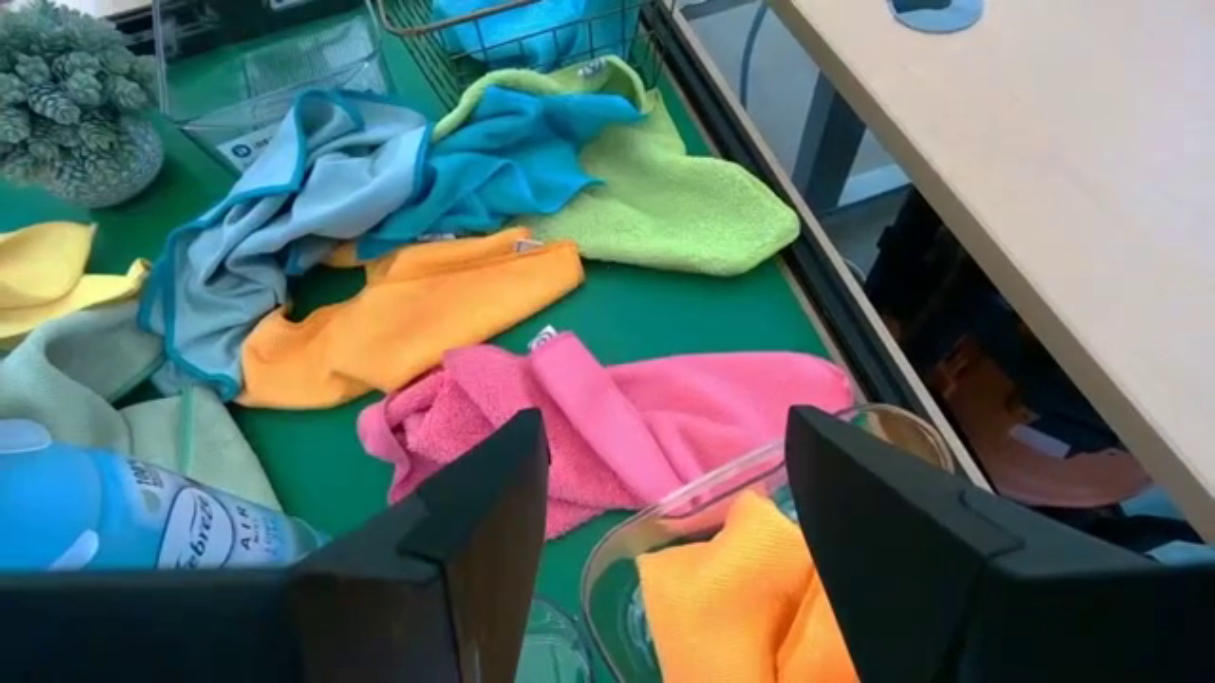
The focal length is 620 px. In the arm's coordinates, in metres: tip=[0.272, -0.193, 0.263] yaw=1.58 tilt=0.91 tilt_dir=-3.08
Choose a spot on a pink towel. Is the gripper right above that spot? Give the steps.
Pink towel: at (608, 427)
Going straight down, the gripper lands at: (660, 607)
Error right in the picture ≈ -0.025 m
Error up in the picture ≈ 0.101 m
Picture right, in the arm's axes = (cos(yaw), sin(yaw)) = (cos(1.58), sin(1.58)) = (-0.009, 1.000)
Picture up, in the arm's axes = (-sin(yaw), cos(yaw)) = (-1.000, -0.009)
Move = error right × picture right + error up × picture up = -0.025 × (-0.009, 1.000) + 0.101 × (-1.000, -0.009) = (-0.101, -0.026) m
New position = tip + move = (0.272, -0.193) + (-0.101, -0.026) = (0.171, -0.219) m
Length of the move = √((-0.101)² + (-0.026)²) = 0.104 m
Lined up (within 0.02 m)? 0.104 ≥ 0.02, so no
